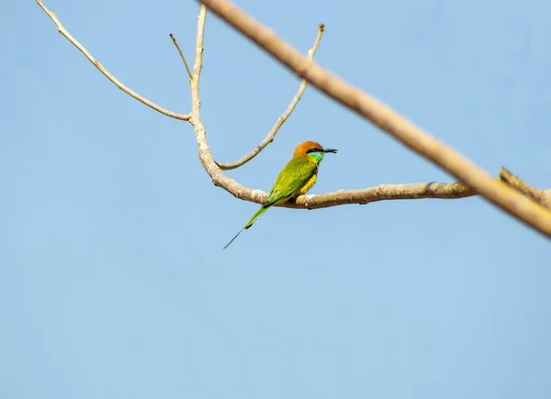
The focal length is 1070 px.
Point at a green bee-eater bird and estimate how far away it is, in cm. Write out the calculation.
Position in the image: (293, 178)
Opposite edges: (224, 249), (321, 147)
Apparent span = sqrt((321 - 224)**2 + (249 - 147)**2) = 141 px
Actual span ~ 19.5 cm
Distance = focal length * actual span / apparent span = 1070 * 19.5 / 141 = 148.0 cm
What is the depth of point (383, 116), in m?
0.649
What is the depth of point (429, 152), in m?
0.646
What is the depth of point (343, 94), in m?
0.654
